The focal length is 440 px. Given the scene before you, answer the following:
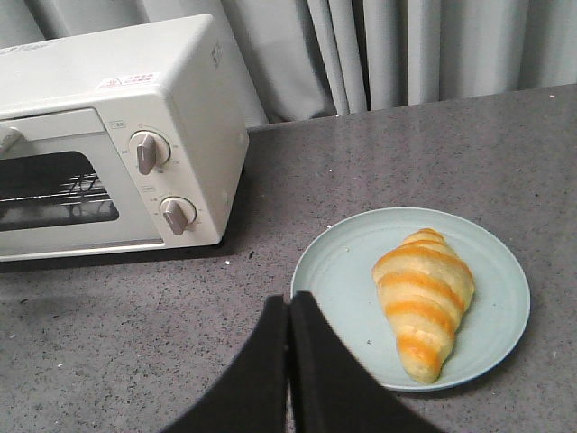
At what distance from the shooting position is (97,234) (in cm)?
47.9

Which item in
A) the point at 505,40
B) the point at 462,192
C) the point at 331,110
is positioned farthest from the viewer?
the point at 331,110

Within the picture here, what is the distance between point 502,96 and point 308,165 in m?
0.306

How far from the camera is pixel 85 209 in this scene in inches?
18.64

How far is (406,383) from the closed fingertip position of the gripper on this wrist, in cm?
25.8

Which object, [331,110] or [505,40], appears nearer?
[505,40]

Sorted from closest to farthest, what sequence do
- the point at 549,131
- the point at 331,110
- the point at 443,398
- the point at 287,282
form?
the point at 443,398, the point at 287,282, the point at 549,131, the point at 331,110

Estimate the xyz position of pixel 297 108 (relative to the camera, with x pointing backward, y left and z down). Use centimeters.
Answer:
(-73.6, -1.0, -16.4)

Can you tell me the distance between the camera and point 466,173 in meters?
0.529

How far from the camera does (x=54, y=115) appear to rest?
15.15 inches

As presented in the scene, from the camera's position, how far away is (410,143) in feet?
1.965

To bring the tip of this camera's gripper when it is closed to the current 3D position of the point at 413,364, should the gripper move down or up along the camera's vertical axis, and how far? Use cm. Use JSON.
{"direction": "down", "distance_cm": 8.7}

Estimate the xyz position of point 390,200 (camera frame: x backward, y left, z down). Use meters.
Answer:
(-0.517, -0.116, -0.007)

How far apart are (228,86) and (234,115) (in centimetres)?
3.7

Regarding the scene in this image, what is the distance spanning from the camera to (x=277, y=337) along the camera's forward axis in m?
0.089

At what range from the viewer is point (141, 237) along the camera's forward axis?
0.477m

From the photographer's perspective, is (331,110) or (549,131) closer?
(549,131)

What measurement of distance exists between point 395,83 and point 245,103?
0.238m

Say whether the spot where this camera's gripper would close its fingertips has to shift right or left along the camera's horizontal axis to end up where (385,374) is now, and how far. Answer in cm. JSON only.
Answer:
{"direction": "right", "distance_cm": 7.3}

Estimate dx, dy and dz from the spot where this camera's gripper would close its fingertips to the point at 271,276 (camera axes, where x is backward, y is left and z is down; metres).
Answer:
(-0.341, 0.022, 0.040)

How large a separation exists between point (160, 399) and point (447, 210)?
341 mm

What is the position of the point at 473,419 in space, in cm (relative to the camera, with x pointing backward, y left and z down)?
(-31.9, -13.0, 15.1)

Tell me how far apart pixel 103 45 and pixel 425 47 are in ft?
1.408

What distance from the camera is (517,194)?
1.596 ft

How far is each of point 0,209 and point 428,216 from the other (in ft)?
1.525

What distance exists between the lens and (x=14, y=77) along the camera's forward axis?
46.5 centimetres

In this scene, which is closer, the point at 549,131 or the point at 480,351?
the point at 480,351
